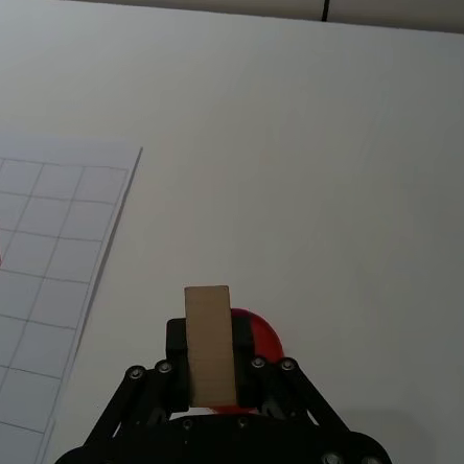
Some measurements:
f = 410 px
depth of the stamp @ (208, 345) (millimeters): 160
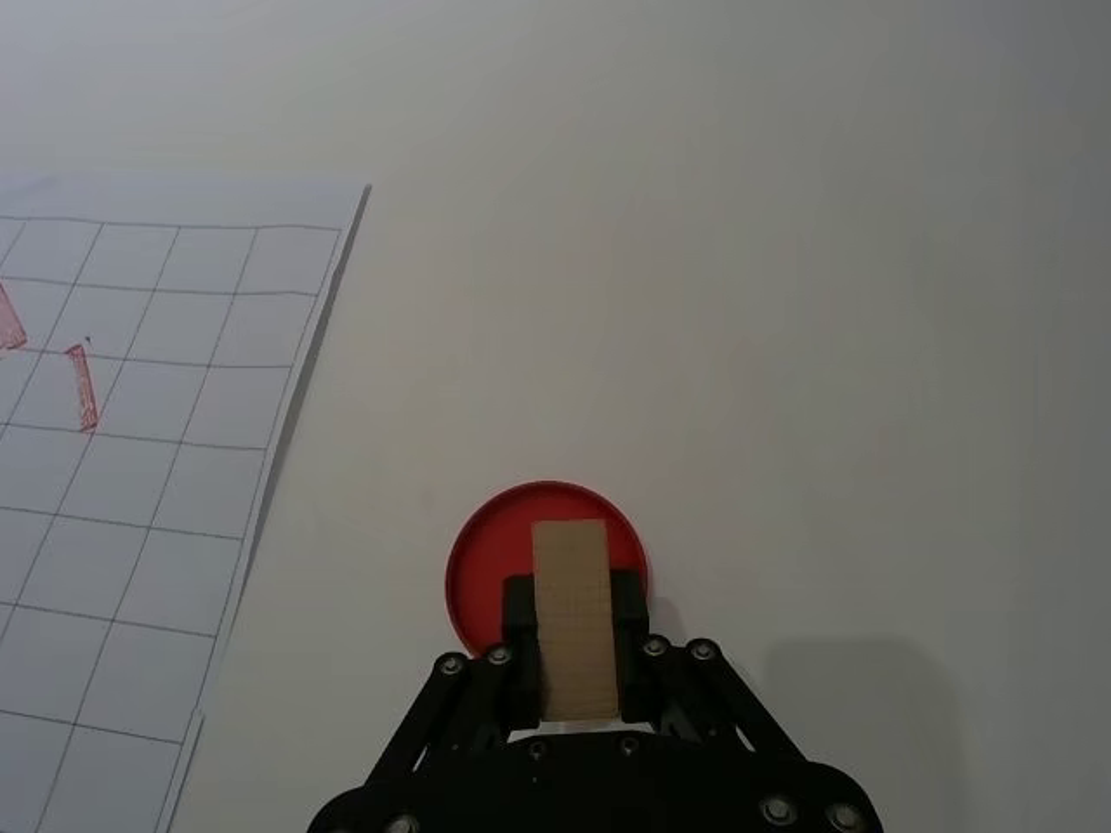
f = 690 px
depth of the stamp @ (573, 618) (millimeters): 160
